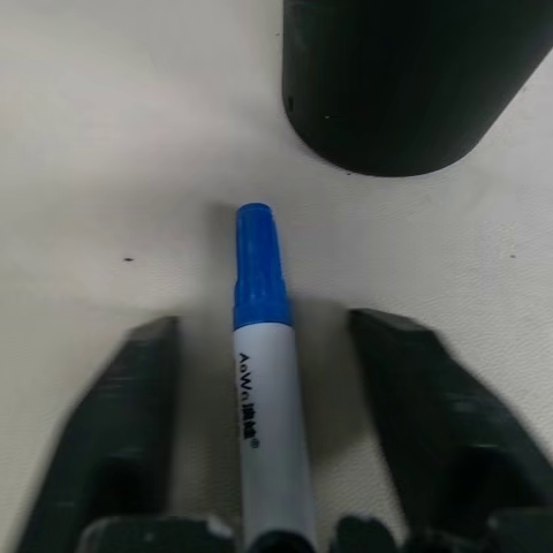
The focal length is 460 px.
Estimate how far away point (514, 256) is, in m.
0.11
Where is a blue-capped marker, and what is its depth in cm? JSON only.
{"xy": [275, 475], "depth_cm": 8.3}
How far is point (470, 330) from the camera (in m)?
0.10
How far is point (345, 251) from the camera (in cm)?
11.5
